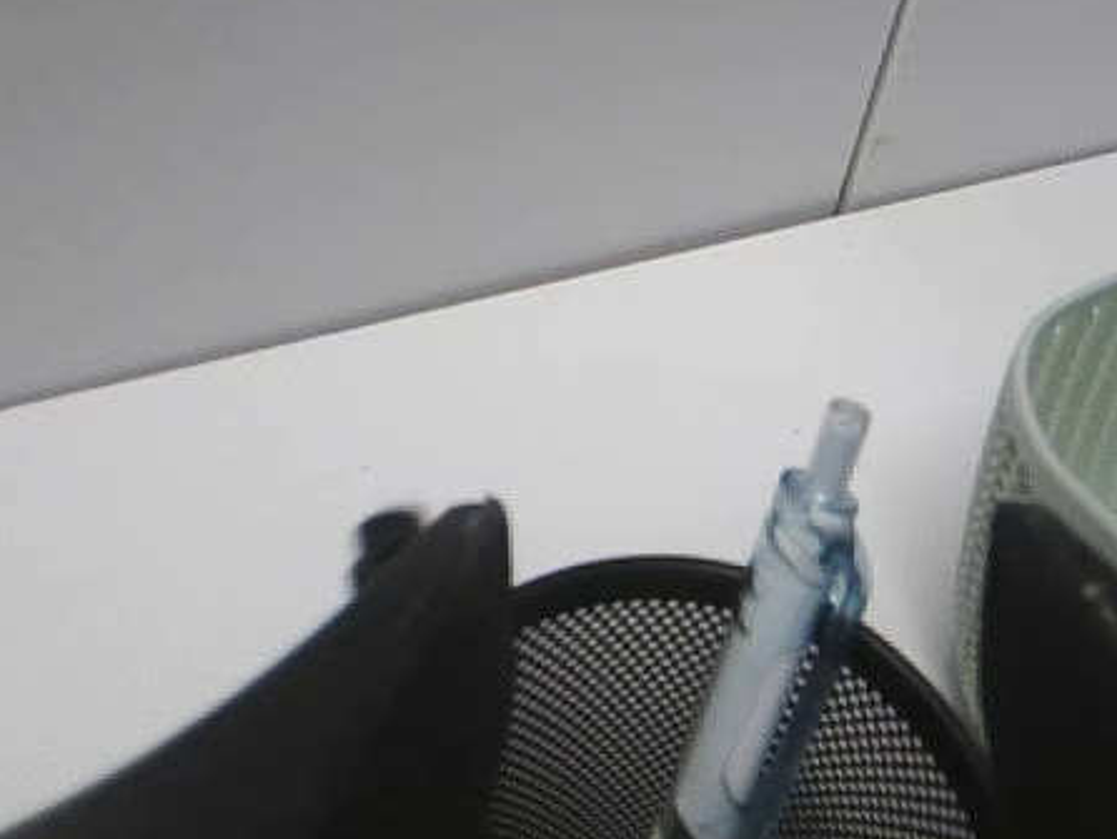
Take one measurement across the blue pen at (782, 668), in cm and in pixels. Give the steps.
Real span ~ 1.5 cm
Opposite edges: (725, 648), (833, 687)
Apparent span = sqrt((833 - 725)**2 + (687 - 648)**2) = 115 px
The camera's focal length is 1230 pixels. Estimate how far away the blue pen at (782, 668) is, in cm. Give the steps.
Depth = focal length * real span / apparent span = 1230 * 1.5 / 115 = 16.0 cm
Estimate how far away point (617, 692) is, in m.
0.165
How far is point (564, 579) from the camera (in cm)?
15.9
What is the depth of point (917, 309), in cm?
36.0
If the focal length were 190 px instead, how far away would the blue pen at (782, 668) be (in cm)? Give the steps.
Depth = focal length * real span / apparent span = 190 * 1.5 / 115 = 2.5 cm
